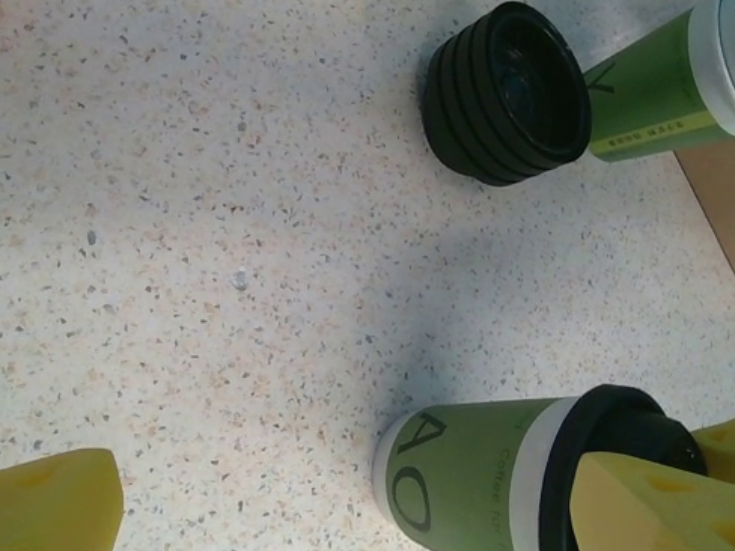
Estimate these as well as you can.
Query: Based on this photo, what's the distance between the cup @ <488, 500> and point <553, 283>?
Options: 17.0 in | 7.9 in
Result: 7.9 in
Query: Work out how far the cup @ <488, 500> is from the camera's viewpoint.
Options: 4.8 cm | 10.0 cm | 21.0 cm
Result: 21.0 cm
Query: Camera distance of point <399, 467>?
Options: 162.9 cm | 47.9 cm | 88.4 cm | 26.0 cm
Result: 26.0 cm
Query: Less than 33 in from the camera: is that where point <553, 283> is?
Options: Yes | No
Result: Yes
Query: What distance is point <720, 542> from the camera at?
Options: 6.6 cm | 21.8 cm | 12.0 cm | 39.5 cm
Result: 6.6 cm
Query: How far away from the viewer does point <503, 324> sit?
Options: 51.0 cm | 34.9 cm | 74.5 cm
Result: 34.9 cm
